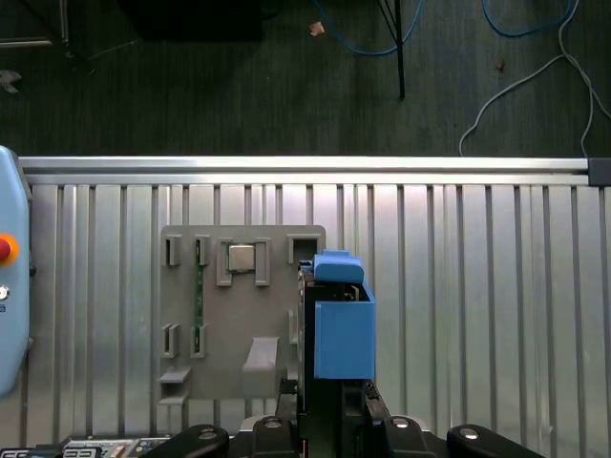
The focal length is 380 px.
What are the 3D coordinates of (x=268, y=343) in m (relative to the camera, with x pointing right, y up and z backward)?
(-0.044, -0.132, -0.453)

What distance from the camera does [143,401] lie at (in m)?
0.468

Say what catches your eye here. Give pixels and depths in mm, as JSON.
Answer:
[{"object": "disk", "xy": [343, 334], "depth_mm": 116}]

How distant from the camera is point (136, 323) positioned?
18.55 inches

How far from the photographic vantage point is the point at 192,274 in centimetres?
46.8

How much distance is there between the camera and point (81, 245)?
1.549 ft

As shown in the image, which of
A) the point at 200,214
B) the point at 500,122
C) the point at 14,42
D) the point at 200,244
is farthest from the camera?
the point at 500,122

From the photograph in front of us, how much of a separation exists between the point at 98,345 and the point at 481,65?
1.472 m

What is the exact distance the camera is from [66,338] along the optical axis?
0.467 meters

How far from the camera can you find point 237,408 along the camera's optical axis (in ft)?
1.548

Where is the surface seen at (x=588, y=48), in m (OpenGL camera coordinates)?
(1.048, 0.687, -1.385)

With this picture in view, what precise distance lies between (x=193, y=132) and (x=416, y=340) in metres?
1.087

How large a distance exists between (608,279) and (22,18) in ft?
5.843

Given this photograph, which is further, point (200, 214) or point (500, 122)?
point (500, 122)

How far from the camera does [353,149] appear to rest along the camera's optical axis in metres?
1.319

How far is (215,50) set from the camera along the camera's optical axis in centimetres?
131.6

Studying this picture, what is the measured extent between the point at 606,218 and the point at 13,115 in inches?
65.01

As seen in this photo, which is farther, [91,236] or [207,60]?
[207,60]
